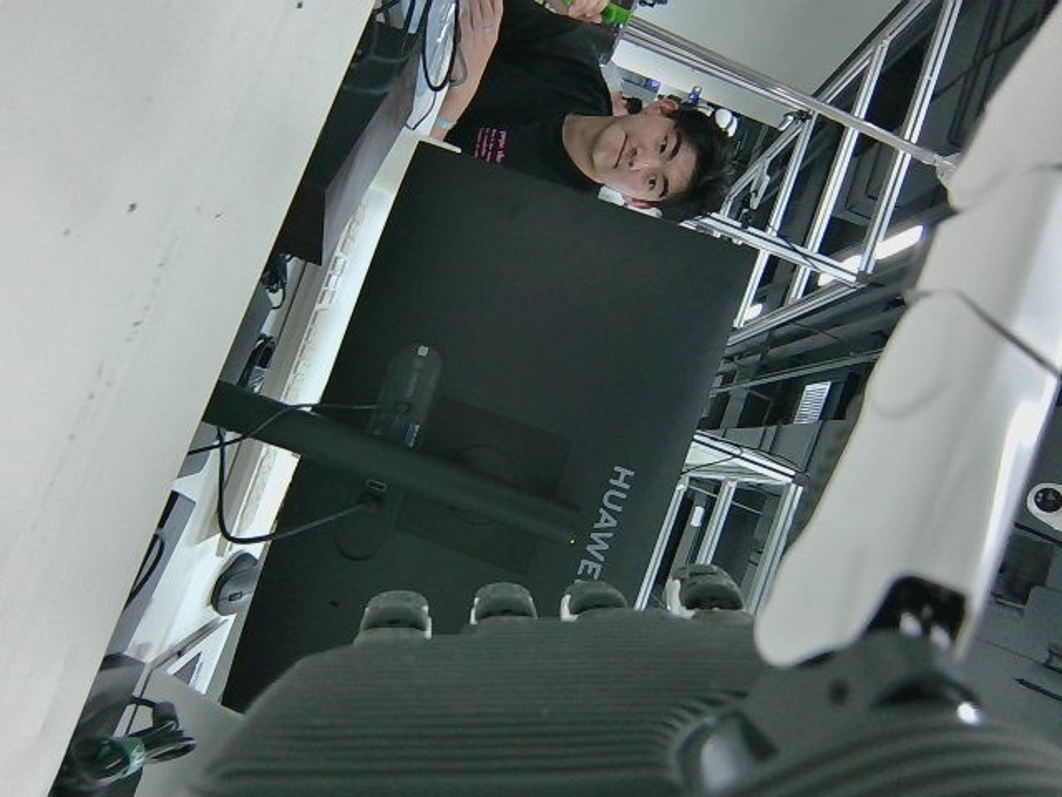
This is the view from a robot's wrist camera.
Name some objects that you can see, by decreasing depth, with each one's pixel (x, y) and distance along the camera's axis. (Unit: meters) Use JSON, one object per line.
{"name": "black computer mouse", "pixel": [233, 590], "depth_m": 0.955}
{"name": "black monitor", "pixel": [578, 341], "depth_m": 0.654}
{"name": "black cable", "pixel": [93, 762], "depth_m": 0.559}

